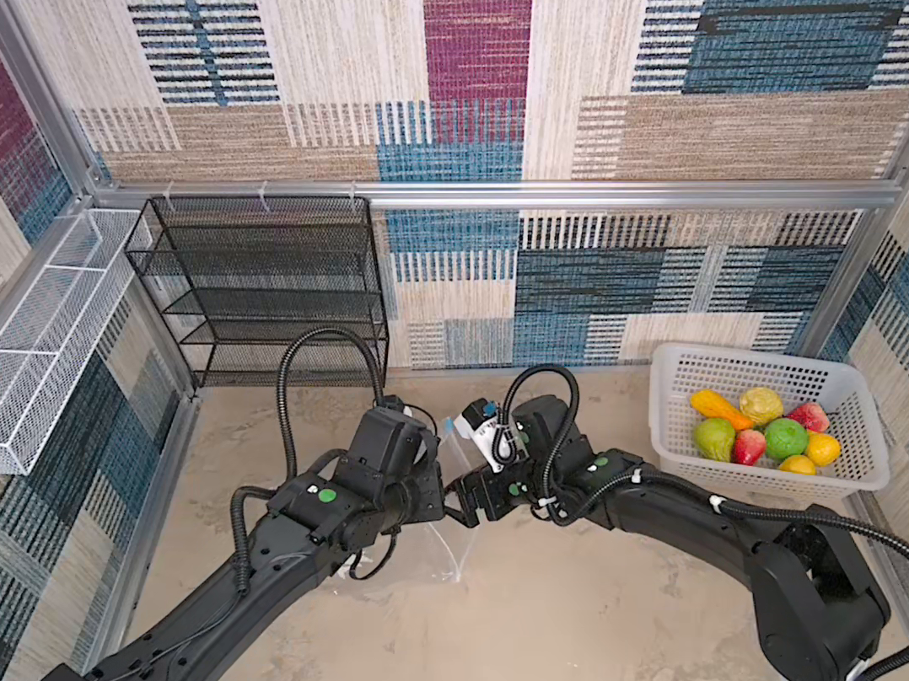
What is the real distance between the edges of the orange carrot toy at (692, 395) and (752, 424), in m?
0.111
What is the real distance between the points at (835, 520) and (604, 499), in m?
0.213
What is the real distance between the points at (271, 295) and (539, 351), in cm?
50.2
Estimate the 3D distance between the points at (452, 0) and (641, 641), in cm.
86.1
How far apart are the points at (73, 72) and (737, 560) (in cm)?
98.2
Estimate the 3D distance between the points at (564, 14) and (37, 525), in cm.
93.5
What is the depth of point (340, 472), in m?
0.607
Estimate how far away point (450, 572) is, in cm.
78.2
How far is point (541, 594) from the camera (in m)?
0.946
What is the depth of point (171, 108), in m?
0.865
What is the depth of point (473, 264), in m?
1.092
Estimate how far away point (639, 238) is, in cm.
105.9
